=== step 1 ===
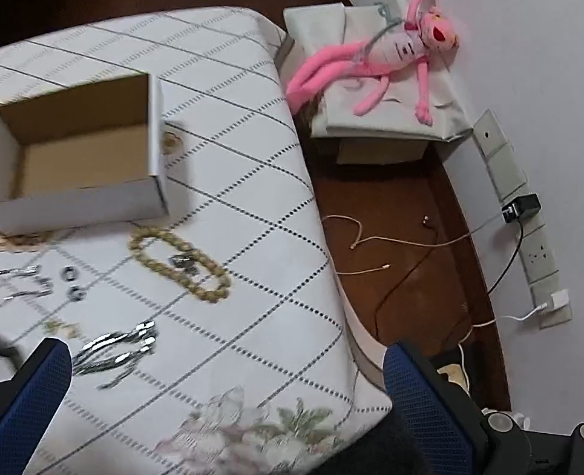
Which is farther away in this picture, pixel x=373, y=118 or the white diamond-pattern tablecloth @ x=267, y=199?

Pixel x=373, y=118

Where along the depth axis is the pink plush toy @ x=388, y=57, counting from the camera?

756 mm

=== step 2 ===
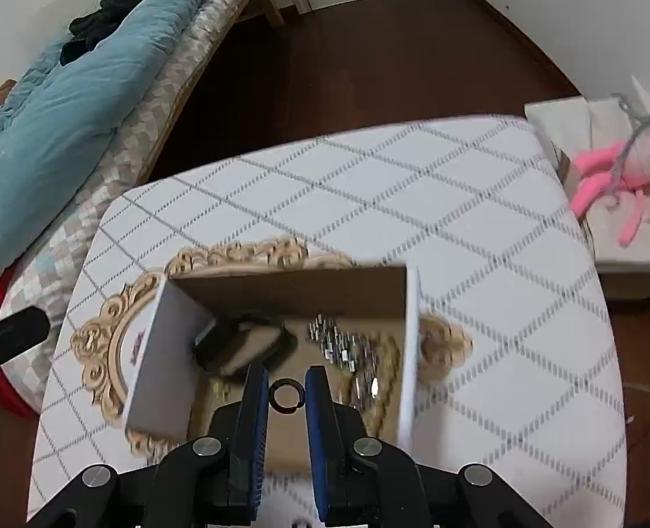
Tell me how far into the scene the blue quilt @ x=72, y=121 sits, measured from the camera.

446 mm

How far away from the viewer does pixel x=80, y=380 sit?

312 mm

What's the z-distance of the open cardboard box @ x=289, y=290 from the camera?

246 mm

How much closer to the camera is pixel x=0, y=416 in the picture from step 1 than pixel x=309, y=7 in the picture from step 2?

1716 mm

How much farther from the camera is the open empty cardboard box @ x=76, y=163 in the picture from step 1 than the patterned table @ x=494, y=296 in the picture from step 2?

82 mm

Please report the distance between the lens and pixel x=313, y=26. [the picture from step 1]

823 mm

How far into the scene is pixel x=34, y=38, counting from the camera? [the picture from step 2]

1436 mm

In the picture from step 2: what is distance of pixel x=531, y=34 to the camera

985 mm

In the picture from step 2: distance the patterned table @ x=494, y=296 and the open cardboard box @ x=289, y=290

151 mm

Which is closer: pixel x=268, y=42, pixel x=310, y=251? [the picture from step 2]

Pixel x=310, y=251

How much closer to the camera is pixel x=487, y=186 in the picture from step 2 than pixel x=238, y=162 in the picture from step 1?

64 mm

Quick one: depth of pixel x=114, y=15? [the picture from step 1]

1041 mm

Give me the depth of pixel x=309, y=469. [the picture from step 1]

275 mm

